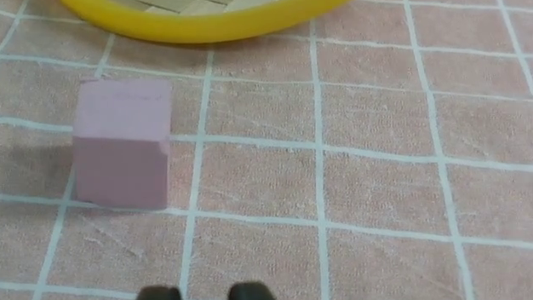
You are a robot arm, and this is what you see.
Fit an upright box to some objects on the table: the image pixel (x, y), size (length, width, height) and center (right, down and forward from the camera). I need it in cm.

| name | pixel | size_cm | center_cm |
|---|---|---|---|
| pink cube | [122, 128] | [3.4, 3.3, 3.6] | [-5.3, -0.1, 28.5] |

